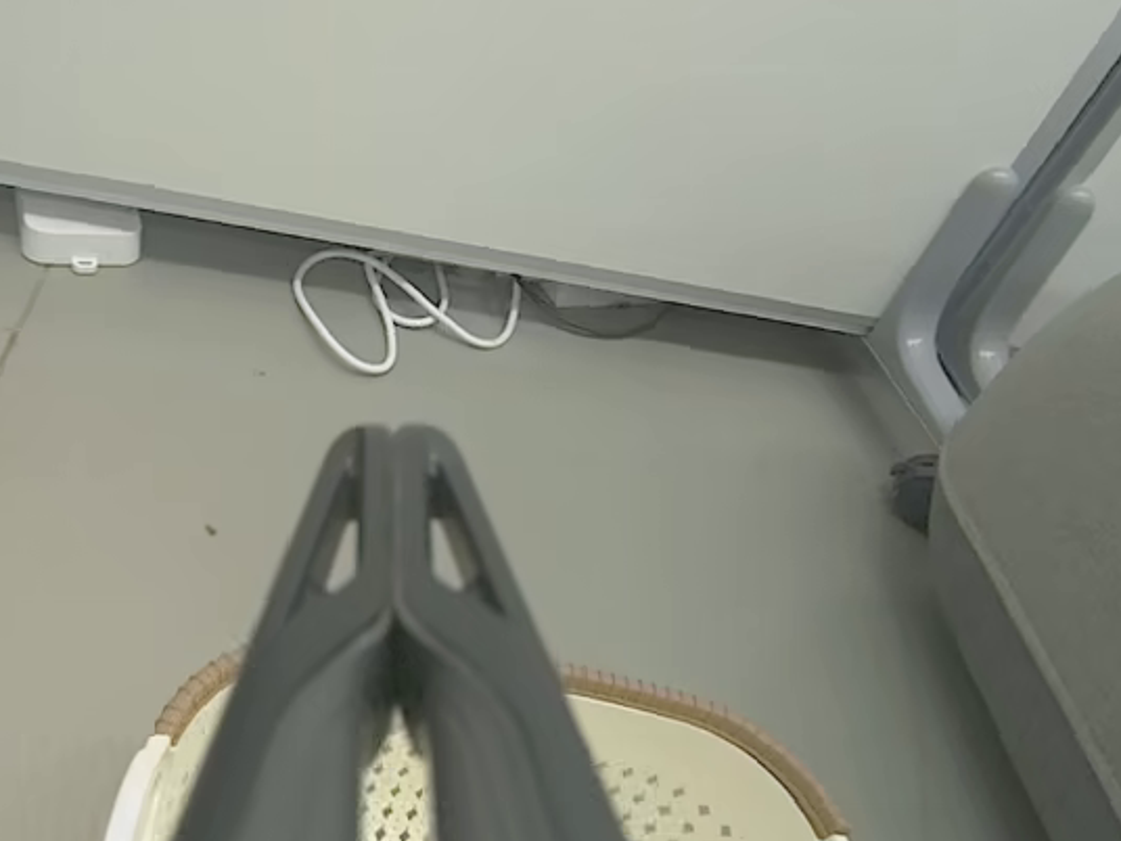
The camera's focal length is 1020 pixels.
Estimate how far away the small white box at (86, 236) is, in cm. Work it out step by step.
True span ~ 9.1 cm
Edge pixels: (20, 226), (138, 245)
Span in pixels = sqrt((138 - 20)**2 + (245 - 226)**2) = 120 px
Distance = focal length * true span / span in pixels = 1020 * 9.1 / 120 = 77.3 cm
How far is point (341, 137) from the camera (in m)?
0.766
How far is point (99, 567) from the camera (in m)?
0.609
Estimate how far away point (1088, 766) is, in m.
0.528
